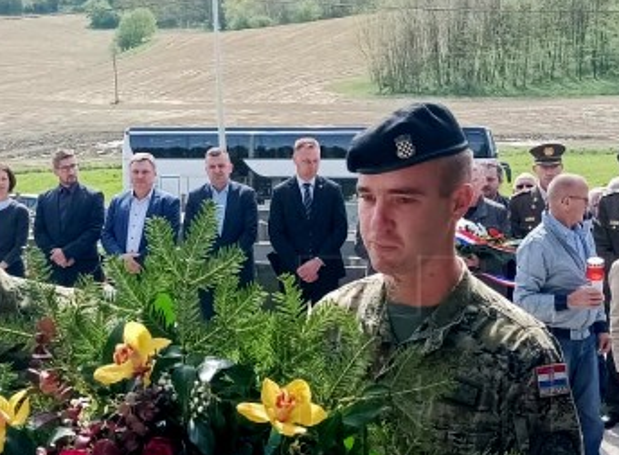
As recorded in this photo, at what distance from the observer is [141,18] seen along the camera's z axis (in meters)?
75.3

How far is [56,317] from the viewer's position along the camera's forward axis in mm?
2014

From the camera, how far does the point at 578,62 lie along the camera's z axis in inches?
2509

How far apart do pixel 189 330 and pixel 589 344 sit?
4.85m

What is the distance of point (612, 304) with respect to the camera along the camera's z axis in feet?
22.6

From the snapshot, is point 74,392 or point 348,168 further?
point 348,168

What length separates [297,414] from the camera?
67.3 inches

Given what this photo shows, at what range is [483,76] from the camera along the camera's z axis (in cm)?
6148

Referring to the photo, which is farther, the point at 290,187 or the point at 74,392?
the point at 290,187

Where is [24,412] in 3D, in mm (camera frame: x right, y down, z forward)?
(-450, 295, 1844)

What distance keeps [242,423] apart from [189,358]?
15 centimetres

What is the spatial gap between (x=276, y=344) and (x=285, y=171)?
26.8 metres

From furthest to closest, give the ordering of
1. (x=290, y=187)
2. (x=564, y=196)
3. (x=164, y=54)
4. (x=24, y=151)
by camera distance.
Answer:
(x=164, y=54) → (x=24, y=151) → (x=290, y=187) → (x=564, y=196)

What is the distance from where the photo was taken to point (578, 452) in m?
2.37

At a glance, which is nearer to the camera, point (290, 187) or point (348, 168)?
point (348, 168)

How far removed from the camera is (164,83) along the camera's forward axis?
236 feet

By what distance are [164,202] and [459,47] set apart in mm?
53353

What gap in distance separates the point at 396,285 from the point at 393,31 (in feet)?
194

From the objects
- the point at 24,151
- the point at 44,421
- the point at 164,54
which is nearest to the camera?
the point at 44,421

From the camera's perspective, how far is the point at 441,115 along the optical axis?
8.39 feet

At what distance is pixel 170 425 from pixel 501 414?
0.86m

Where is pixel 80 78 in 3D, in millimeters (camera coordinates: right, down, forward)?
(-14071, -9100, 74032)

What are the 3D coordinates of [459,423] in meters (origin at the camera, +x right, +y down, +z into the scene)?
(0.32, 0.41, 2.39)
